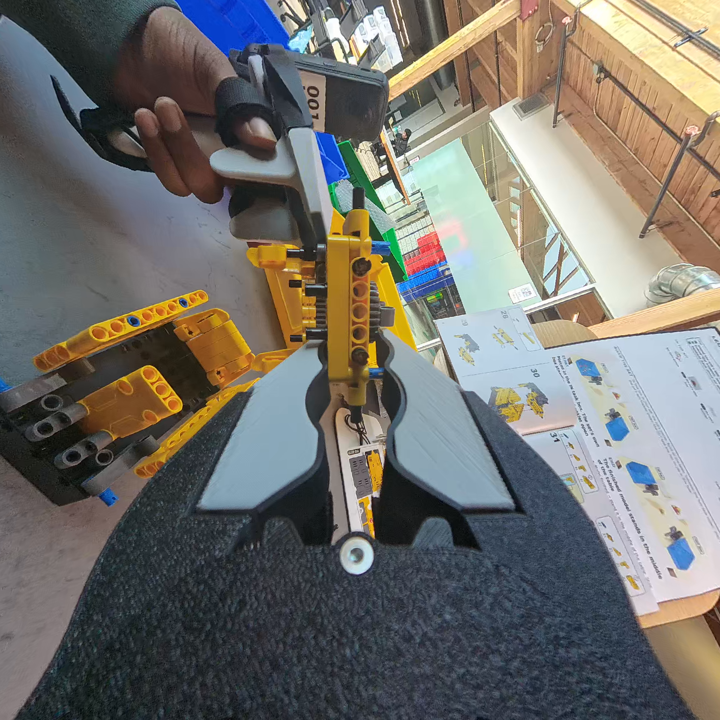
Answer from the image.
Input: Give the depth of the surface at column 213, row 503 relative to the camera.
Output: Somewhere near 2.5 inches.
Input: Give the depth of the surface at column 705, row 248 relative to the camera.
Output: Somewhere near 123.1 inches.
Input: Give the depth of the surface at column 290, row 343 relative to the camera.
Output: Somewhere near 14.4 inches.
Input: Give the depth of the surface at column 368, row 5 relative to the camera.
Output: Somewhere near 189.5 inches.
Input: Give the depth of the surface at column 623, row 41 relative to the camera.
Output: Somewhere near 120.6 inches.
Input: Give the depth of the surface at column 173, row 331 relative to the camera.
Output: Somewhere near 8.1 inches.
